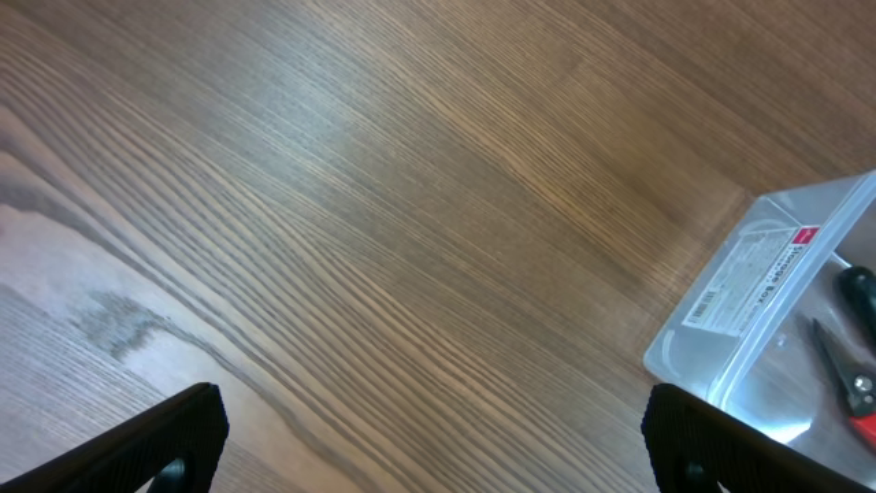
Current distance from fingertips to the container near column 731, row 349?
220mm.
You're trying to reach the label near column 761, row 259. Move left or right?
From what I can see, right.
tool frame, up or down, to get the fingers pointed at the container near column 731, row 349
Shift down.
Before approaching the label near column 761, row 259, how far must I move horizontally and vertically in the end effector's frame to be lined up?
The gripper should go 201mm right and 54mm down.
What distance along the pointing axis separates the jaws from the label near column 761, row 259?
The label near column 761, row 259 is 171mm ahead.
